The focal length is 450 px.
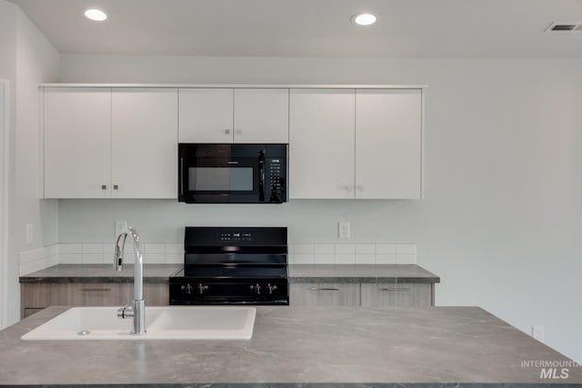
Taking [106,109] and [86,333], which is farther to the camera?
[106,109]

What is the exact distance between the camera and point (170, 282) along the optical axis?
2765 millimetres

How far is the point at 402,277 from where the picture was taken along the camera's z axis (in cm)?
284

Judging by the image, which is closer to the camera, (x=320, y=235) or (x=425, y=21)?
(x=425, y=21)

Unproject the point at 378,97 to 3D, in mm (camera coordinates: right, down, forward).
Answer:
(593, -658, 3050)

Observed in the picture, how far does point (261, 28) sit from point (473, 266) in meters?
2.31

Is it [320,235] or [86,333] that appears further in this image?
[320,235]

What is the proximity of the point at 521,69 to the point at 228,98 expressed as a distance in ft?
7.22

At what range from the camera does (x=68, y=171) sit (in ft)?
9.83

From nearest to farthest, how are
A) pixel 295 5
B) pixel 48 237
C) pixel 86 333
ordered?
1. pixel 86 333
2. pixel 295 5
3. pixel 48 237

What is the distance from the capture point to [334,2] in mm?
2606

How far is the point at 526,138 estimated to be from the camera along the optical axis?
3.37 meters

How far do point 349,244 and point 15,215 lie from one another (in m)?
2.23

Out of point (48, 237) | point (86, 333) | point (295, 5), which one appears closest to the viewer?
point (86, 333)

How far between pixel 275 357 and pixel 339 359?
0.61 ft

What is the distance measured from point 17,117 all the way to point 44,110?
28 centimetres

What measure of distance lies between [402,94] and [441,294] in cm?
151

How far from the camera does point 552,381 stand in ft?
3.74

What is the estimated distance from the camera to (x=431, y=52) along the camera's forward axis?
10.7 ft

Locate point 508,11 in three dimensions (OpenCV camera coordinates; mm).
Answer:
(1313, -1100, 2709)

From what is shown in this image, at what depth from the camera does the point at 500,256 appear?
133 inches

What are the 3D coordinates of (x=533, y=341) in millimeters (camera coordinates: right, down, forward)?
(787, 479, 1458)

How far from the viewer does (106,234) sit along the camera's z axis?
3325mm
